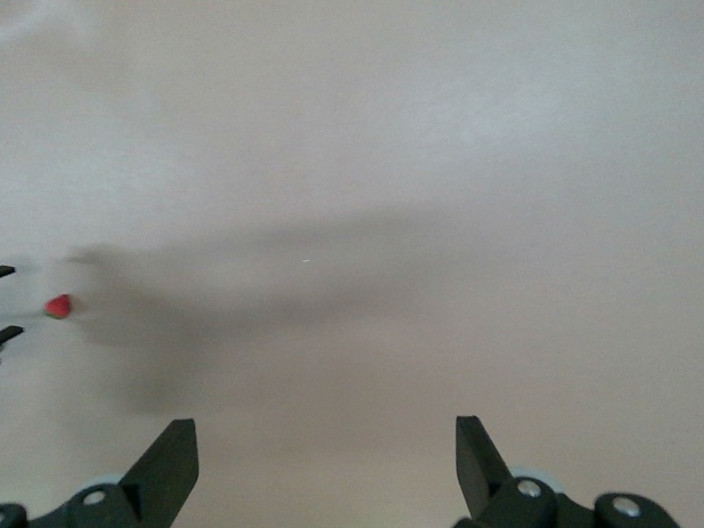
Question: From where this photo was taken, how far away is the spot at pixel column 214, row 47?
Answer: 56.3 cm

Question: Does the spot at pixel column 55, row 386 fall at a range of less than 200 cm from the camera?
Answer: yes

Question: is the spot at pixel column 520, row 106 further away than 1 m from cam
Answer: no

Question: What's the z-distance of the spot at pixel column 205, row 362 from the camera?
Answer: 66.9 cm

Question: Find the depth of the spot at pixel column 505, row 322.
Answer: 58.4 cm

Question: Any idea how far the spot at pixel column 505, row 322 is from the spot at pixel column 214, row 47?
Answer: 52.1 cm

